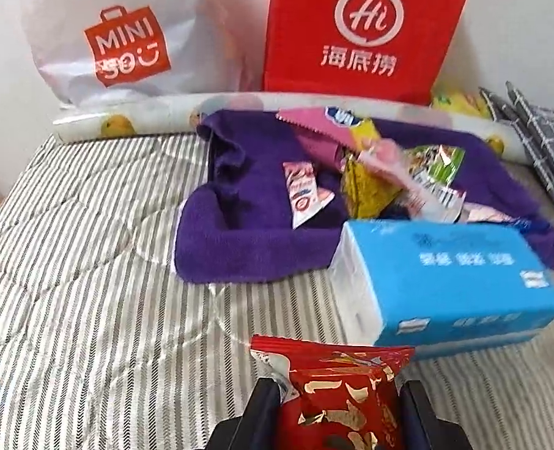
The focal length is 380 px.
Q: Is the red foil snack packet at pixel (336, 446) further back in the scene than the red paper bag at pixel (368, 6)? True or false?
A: False
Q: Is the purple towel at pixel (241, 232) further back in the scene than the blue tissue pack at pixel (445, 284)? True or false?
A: True
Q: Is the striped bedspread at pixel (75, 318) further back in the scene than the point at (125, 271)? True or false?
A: False
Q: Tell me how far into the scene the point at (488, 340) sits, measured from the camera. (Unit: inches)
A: 8.9 in
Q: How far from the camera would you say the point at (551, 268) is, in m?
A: 0.319 m
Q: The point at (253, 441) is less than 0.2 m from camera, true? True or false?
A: True
